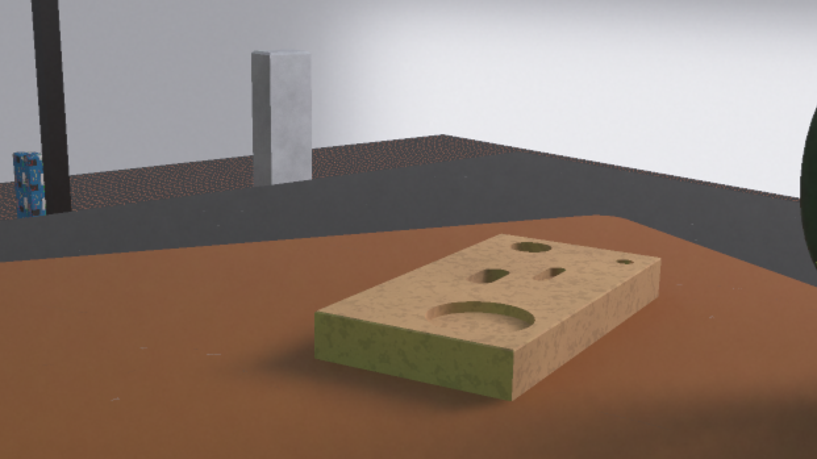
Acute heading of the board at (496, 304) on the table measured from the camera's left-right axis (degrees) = 59
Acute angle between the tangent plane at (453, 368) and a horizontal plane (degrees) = 90
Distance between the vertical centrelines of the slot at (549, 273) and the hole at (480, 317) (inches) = 2
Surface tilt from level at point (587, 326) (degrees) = 90
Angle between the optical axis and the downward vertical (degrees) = 77
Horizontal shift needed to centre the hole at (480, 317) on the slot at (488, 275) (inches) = 2
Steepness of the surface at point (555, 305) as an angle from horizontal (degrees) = 0
